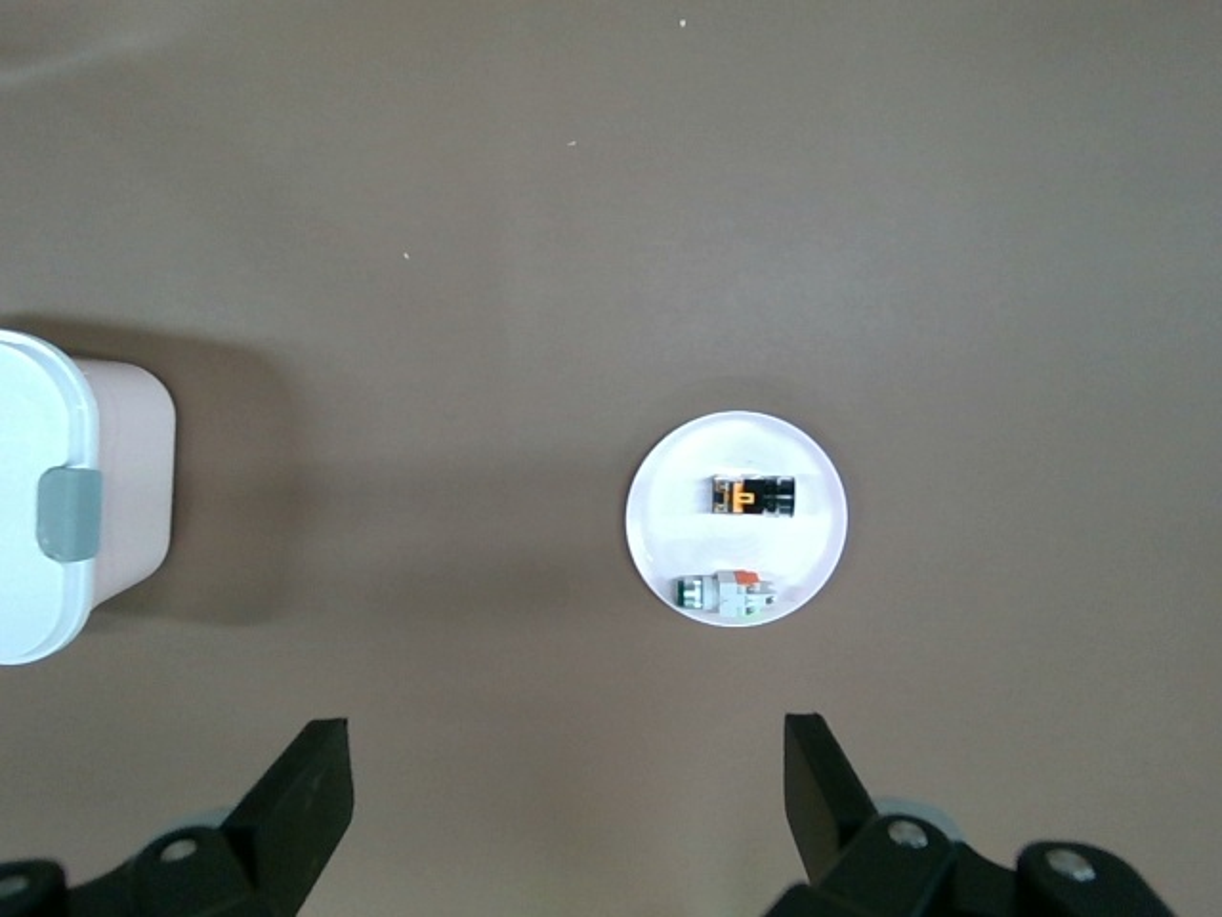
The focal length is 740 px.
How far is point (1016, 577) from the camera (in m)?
0.632
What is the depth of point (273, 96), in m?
0.614
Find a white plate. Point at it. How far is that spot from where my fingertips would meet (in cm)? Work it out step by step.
Where the fingertips would meet: at (566, 730), depth ≈ 16.4 cm
White plate: at (676, 535), depth ≈ 64.0 cm
Forward = object depth - fingertip depth = 64.0 - 16.4 = 47.6 cm
Right of the fingertips ≈ 6.4 cm
Down from the fingertips ≈ 0.4 cm
Straight-line distance = √(forward² + right² + down²) = √(47.6² + 6.4² + 0.4²) = 48.0 cm
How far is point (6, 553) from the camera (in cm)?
50.8
